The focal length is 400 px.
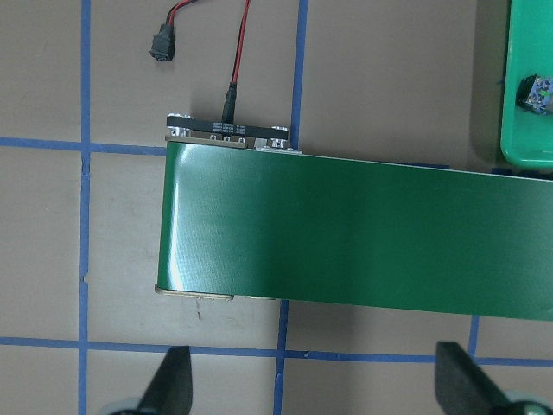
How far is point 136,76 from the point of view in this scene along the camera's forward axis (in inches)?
17.76

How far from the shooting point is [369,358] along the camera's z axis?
500 millimetres

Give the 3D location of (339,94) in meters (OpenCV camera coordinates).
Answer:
(0.069, -0.132, 0.462)

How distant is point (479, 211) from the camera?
0.408 m

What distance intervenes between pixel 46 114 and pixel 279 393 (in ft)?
1.417

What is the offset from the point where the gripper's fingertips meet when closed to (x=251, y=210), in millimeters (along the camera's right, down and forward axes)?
(-39, -56, 239)

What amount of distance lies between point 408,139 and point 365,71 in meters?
0.094

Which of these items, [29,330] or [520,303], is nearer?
[520,303]

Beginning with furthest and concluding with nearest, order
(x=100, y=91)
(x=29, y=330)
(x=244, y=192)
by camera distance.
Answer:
(x=29, y=330) → (x=100, y=91) → (x=244, y=192)

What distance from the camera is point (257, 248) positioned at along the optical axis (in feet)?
1.323

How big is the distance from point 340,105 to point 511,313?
290 millimetres

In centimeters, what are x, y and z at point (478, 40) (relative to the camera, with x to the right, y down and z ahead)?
(23.0, -19.4, 46.0)

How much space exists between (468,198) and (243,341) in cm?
30.5

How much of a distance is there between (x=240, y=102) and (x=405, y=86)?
0.628 ft

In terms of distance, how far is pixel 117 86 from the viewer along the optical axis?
0.452 m

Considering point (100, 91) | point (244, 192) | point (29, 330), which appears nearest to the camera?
point (244, 192)

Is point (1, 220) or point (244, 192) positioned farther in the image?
point (1, 220)

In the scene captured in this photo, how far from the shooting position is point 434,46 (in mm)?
459

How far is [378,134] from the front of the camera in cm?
46.9

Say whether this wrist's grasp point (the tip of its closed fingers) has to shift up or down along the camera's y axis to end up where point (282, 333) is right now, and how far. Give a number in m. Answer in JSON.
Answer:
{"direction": "down", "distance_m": 0.095}

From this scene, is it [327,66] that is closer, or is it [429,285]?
[429,285]

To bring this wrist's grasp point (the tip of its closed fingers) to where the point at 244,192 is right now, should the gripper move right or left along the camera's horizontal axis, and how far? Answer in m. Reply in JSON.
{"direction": "left", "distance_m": 0.046}

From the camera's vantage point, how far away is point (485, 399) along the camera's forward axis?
0.360 ft

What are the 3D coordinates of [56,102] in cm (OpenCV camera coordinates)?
(-25.1, -12.0, 45.1)

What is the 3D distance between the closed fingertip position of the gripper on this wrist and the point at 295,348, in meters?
0.355

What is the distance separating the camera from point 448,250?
411mm

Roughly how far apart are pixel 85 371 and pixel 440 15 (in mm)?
594
